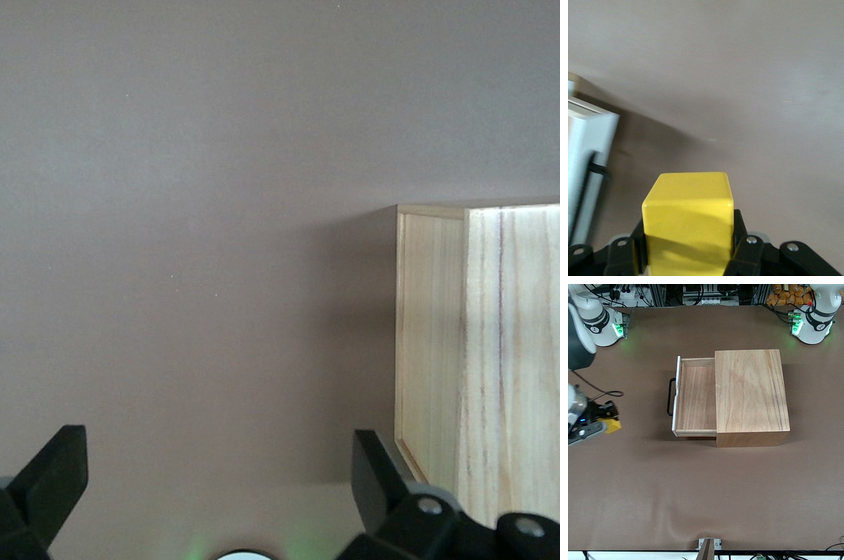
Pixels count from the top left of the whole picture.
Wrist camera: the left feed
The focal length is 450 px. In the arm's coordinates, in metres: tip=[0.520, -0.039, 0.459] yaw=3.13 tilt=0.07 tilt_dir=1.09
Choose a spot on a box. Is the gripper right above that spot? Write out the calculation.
Box: at (507, 375)
Going straight down, the gripper lands at: (251, 281)
Error right in the image ≈ 0.243 m
Error up in the image ≈ -0.063 m
Image right, in the arm's axes = (cos(yaw), sin(yaw)) = (cos(3.13), sin(3.13)) = (-1.000, 0.012)
Image up, in the arm's axes = (-sin(yaw), cos(yaw)) = (-0.012, -1.000)
Move = error right · image right + error up · image up = 0.243 · (-1.000, 0.012) + (-0.063) · (-0.012, -1.000) = (-0.242, 0.066) m
New position = tip + move = (0.520, -0.039) + (-0.242, 0.066) = (0.278, 0.027) m
Distance to move = √((-0.242)² + 0.066²) = 0.251 m
Lined up (within 0.02 m)? 0.251 ≥ 0.02, so no
